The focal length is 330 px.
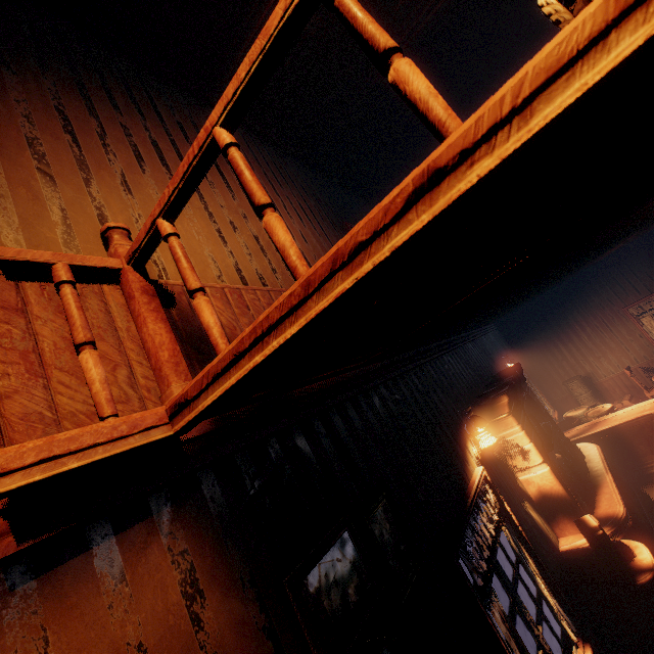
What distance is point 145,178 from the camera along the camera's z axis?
7.97 ft

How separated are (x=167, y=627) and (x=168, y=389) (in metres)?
0.85

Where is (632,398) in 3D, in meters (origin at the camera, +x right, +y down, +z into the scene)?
(8.76, 2.04, 9.39)

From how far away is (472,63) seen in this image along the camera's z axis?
19.5 feet

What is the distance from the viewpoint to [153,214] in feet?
5.03

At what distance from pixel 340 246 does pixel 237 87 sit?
0.85m

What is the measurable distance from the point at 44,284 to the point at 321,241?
316 cm

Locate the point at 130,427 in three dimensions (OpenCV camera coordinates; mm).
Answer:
(-706, 361, 1173)

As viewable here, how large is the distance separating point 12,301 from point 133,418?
0.72 meters

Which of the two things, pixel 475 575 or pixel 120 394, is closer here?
pixel 120 394

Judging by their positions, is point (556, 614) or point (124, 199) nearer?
point (124, 199)

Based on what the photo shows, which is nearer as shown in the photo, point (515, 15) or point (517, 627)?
point (515, 15)

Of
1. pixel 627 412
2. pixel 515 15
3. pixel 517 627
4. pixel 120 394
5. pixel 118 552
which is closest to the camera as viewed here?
pixel 118 552

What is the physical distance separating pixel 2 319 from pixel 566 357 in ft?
42.8

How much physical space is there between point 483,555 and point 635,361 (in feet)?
34.7

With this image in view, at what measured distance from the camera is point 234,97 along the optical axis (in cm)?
122

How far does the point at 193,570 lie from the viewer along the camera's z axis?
1285 millimetres

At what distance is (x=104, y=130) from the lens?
240 cm

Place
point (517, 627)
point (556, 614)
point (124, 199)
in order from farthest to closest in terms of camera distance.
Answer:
point (517, 627) > point (556, 614) > point (124, 199)

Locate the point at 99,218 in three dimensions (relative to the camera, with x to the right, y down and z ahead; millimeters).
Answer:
(-1336, -640, 1922)

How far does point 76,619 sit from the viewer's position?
39.5 inches

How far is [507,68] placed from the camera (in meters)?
6.53

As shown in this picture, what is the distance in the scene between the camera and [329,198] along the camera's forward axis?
5.65 meters
